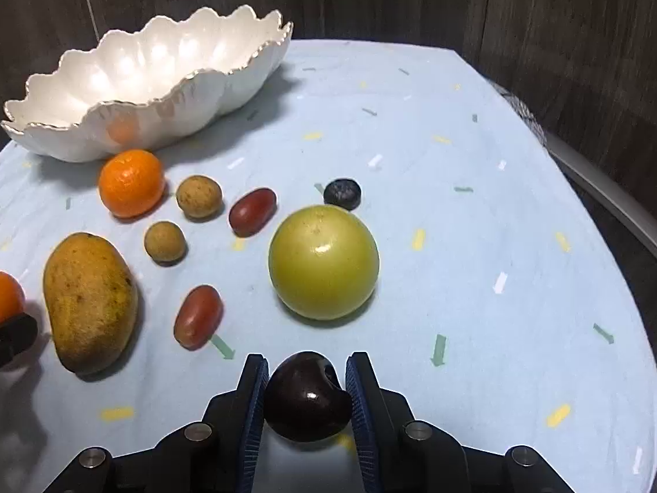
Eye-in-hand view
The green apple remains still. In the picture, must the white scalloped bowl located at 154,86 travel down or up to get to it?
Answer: down
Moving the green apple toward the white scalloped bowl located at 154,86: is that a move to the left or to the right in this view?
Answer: left
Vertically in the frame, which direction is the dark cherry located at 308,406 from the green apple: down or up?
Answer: down
